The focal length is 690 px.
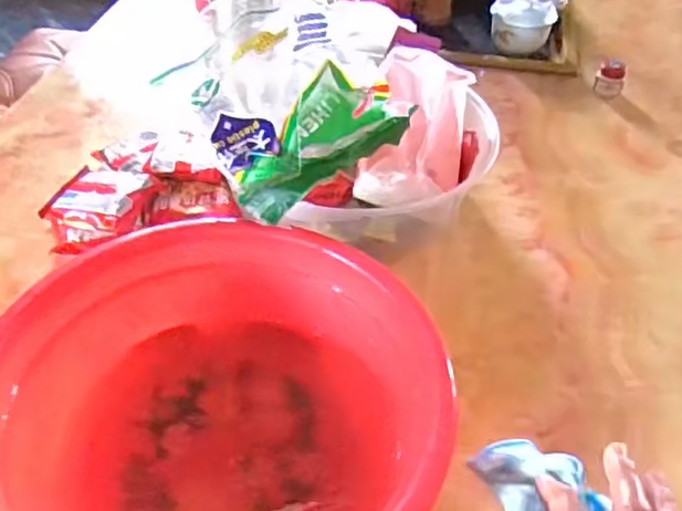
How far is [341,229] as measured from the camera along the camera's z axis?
2.217ft

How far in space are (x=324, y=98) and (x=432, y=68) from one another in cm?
13.1

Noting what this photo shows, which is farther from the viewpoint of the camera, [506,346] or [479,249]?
[479,249]

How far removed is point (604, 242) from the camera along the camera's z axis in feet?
2.325

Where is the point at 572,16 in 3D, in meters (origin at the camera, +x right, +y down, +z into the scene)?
(0.368, -0.381, 1.112)

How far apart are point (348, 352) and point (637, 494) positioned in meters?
0.230

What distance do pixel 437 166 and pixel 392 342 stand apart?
0.228 m

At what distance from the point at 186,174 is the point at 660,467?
0.502m

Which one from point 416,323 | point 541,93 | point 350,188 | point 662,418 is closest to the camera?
point 416,323

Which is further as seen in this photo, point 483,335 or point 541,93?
point 541,93

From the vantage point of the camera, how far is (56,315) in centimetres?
50.6

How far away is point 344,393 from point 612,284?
0.294 metres

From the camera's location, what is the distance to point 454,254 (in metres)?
0.683

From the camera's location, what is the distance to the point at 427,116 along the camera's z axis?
2.146ft

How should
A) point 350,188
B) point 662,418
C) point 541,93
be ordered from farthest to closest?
point 541,93 → point 350,188 → point 662,418

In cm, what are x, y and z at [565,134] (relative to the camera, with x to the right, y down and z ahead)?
(27.6, -14.9, 85.9)

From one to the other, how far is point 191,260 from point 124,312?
0.067m

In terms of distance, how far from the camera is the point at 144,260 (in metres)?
0.552

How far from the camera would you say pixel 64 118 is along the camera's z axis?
2.748 feet

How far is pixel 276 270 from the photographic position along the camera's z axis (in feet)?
1.833

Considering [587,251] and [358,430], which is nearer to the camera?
[358,430]

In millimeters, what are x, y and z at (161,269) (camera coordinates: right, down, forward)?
(-145, 11, 557)

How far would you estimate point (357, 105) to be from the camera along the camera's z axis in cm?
62.7
